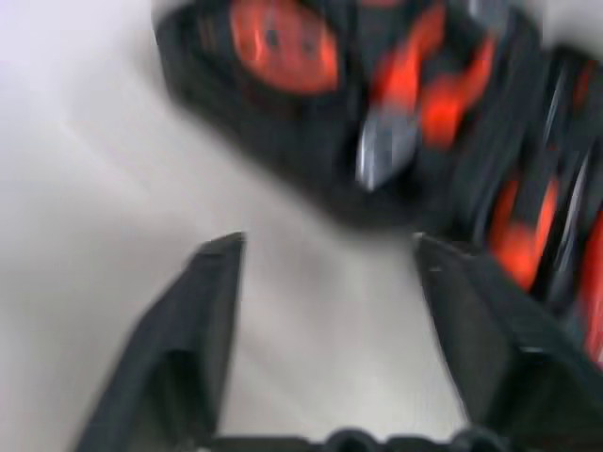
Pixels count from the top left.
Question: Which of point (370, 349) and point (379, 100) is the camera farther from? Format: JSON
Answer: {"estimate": "point (379, 100)"}

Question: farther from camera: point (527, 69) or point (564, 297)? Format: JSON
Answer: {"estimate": "point (527, 69)"}

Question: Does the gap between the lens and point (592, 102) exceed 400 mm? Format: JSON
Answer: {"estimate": false}

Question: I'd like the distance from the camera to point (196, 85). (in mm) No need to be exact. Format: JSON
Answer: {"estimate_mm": 135}

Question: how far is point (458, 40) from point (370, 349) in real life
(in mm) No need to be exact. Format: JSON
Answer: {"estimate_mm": 167}

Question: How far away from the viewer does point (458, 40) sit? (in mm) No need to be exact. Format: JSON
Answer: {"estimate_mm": 191}

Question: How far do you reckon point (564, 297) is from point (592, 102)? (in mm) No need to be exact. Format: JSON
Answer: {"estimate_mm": 129}

